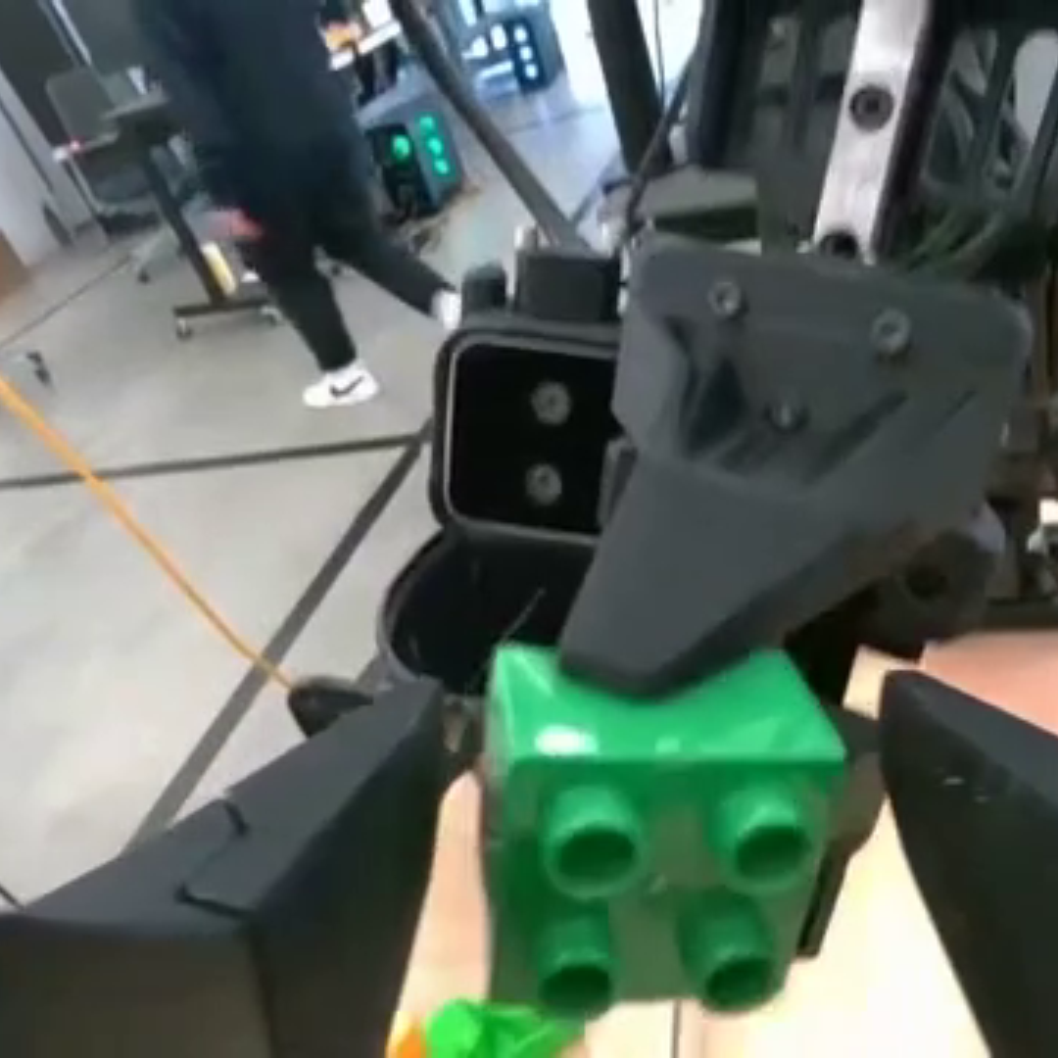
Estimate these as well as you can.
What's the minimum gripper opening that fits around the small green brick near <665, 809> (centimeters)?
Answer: around 3.3 centimeters
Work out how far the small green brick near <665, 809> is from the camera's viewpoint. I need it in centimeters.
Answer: around 9.0 centimeters
